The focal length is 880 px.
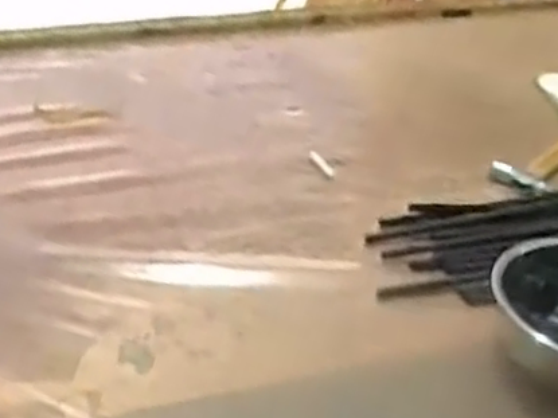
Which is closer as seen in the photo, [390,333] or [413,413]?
[413,413]

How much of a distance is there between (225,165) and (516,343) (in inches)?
13.88

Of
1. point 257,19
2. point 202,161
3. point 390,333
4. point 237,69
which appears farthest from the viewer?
point 257,19

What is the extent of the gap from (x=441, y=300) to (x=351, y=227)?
0.115 metres

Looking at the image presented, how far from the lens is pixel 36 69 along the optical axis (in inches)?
38.96

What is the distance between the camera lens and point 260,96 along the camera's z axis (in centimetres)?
102.8

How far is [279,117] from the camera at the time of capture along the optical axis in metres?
0.992

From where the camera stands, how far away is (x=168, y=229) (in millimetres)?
789

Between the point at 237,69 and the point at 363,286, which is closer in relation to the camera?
the point at 363,286

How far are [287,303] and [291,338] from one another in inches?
1.65

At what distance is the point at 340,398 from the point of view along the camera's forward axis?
2.157 ft

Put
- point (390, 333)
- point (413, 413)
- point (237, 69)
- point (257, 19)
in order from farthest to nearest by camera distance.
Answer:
point (257, 19), point (237, 69), point (390, 333), point (413, 413)

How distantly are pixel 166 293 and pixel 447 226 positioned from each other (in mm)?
270

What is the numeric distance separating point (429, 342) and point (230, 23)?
0.605 metres

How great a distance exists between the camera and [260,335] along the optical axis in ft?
2.315

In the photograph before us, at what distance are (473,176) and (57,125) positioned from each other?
44.0cm

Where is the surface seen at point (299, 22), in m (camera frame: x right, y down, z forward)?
(0.027, -0.250, 1.184)

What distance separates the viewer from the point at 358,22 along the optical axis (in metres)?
1.224

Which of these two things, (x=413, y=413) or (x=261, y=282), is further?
(x=261, y=282)

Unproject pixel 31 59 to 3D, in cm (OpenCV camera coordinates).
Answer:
(-28.7, -17.3, 100.4)

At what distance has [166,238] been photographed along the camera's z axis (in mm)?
784

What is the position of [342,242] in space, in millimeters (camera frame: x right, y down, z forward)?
(56, 30, 809)

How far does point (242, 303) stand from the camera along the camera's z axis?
2.416 ft
